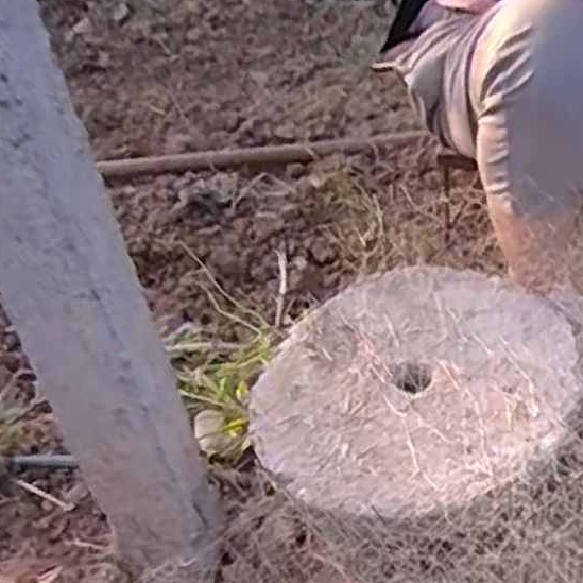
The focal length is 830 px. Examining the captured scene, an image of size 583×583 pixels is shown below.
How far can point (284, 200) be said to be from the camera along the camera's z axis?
1440 mm

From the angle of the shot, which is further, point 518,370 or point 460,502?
point 518,370

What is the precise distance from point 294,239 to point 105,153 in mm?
455

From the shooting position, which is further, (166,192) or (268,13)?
(268,13)

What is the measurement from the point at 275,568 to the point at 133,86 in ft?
4.132

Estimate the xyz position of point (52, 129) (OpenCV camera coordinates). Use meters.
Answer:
(-0.173, -0.117, 0.664)

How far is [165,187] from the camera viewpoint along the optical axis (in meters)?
1.543

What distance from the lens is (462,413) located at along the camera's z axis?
0.824 m

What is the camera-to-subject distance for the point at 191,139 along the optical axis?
67.65 inches

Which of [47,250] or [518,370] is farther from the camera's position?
[518,370]

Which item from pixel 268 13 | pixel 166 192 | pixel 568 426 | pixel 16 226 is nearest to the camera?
pixel 16 226

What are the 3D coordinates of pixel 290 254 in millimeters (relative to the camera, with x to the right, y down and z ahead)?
(1, -57, 1357)

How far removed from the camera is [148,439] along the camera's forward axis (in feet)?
2.615

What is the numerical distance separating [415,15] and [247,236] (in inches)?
18.95

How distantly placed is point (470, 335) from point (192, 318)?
537 millimetres

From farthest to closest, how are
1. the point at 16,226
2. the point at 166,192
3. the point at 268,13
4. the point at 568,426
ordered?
the point at 268,13 > the point at 166,192 > the point at 568,426 > the point at 16,226

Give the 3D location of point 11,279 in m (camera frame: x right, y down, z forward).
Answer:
(-0.228, -0.006, 0.733)

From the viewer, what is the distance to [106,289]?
0.721m

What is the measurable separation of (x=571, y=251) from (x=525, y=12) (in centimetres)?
22.4

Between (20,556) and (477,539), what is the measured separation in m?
0.545

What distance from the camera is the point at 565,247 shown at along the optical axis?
2.623ft

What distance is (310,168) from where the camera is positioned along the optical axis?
4.931 ft

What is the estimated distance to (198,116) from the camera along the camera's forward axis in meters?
1.760
